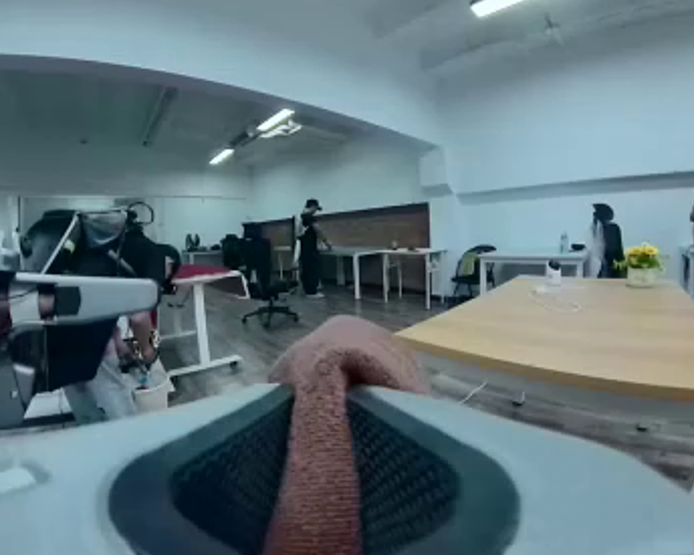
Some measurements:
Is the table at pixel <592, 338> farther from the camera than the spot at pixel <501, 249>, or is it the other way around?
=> spot at pixel <501, 249>
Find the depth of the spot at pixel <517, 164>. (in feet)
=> 10.3
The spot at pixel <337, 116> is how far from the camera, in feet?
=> 8.2
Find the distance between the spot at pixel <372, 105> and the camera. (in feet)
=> 8.9
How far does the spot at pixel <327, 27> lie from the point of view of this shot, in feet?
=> 7.4
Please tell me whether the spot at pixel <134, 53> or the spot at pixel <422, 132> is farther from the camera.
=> spot at pixel <422, 132>
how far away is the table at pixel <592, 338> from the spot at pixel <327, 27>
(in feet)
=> 9.9
